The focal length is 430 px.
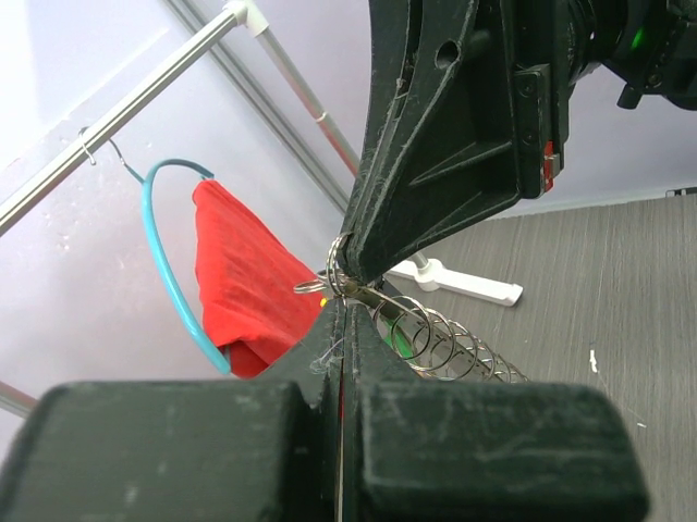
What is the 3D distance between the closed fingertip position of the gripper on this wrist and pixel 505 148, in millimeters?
88

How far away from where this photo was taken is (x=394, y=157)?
14.4 centimetres

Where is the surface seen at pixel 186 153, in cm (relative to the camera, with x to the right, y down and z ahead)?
(-28.8, -19.3, 75.0)

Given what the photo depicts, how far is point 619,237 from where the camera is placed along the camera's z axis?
627 mm

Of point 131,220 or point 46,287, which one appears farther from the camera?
point 131,220

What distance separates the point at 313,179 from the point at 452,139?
0.836 meters

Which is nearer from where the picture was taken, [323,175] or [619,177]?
[619,177]

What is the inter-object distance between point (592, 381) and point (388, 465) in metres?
0.589

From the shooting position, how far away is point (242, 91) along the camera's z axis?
837 mm

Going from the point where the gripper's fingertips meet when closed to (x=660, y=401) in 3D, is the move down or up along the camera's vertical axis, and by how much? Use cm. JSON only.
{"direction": "down", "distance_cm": 13.8}

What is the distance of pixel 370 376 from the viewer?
8.3cm

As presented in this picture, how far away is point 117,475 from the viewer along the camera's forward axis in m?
0.030

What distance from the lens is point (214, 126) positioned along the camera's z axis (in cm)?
79.0

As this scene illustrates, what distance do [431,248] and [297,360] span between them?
2.565ft

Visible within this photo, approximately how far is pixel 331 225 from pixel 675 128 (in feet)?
2.180

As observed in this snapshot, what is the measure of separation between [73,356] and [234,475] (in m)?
0.718

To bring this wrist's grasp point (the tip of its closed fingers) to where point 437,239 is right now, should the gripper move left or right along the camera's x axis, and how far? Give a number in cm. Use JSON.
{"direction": "right", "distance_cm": 3.5}

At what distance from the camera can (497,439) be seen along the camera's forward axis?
0.032 m

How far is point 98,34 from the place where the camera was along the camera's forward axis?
2.154ft

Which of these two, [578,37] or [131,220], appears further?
[131,220]

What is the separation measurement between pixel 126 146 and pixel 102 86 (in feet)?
0.314

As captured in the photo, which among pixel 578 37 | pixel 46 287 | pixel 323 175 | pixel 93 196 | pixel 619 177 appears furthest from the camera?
pixel 323 175

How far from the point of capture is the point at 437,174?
0.503 ft

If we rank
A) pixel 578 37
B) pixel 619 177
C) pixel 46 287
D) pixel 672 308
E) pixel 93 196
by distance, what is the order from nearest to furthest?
1. pixel 578 37
2. pixel 672 308
3. pixel 46 287
4. pixel 93 196
5. pixel 619 177

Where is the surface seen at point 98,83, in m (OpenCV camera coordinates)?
(-0.391, -0.280, 0.656)

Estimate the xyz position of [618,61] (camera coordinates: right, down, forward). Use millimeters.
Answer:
(140, -105, 220)

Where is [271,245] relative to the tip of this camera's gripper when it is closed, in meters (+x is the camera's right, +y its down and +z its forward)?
(-0.113, -0.043, 0.483)
